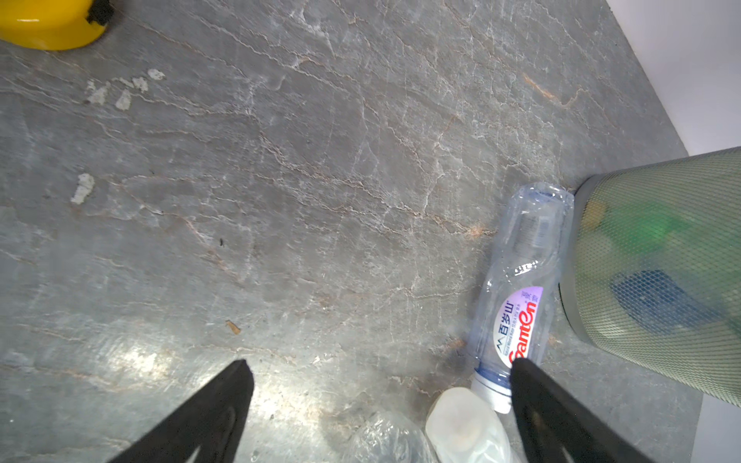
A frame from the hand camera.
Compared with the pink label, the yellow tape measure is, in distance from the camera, closer.
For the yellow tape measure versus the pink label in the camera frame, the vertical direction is up.
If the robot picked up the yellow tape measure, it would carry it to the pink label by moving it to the right in the frame.
